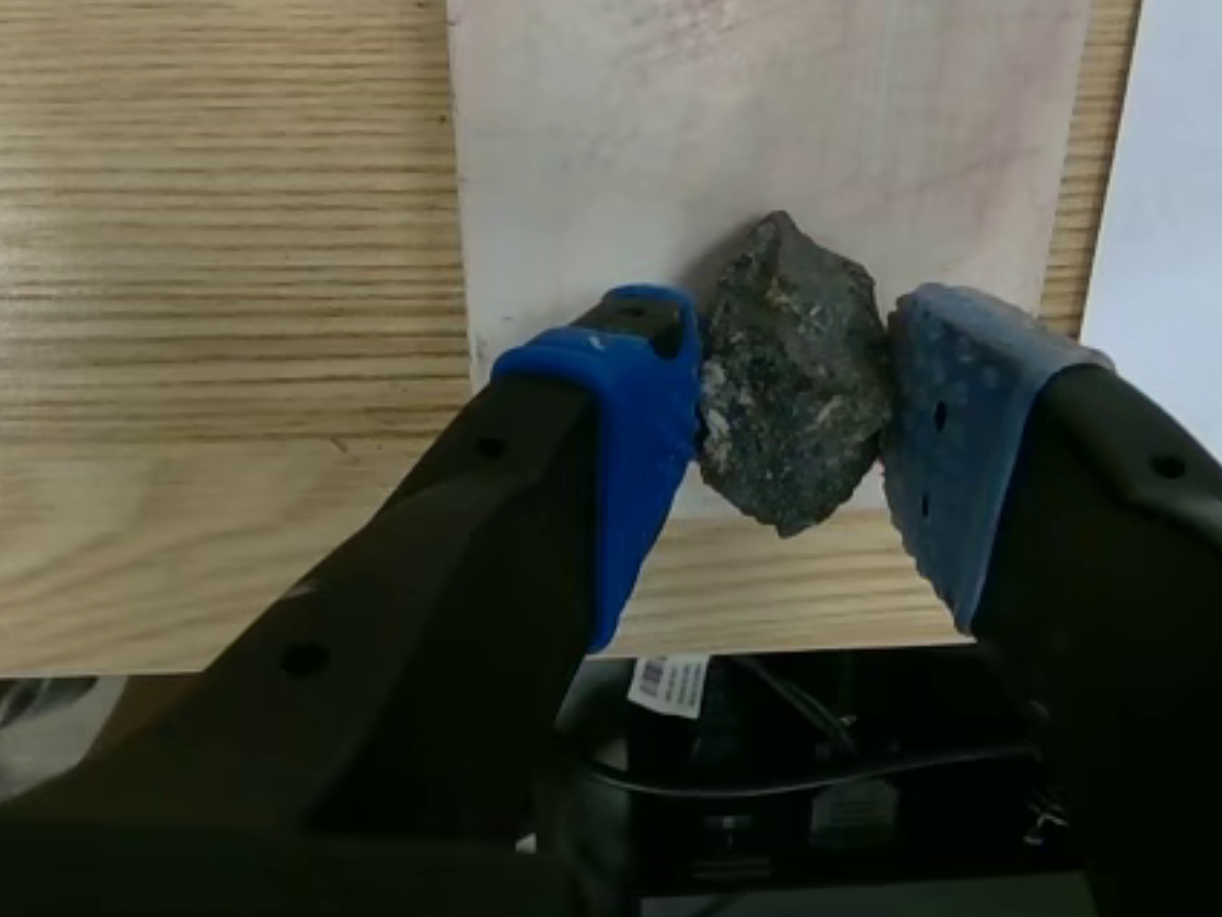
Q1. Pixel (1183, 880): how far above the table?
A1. 60mm

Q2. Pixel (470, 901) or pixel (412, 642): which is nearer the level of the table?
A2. pixel (412, 642)

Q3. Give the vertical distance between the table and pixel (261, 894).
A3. 81mm

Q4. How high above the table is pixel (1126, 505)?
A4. 42mm

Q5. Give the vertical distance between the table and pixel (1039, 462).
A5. 29mm

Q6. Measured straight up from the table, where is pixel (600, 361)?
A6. 18mm

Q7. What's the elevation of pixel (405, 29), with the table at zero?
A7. 0mm

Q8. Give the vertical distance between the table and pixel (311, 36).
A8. 0mm

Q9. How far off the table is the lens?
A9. 117mm

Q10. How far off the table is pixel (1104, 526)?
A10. 40mm

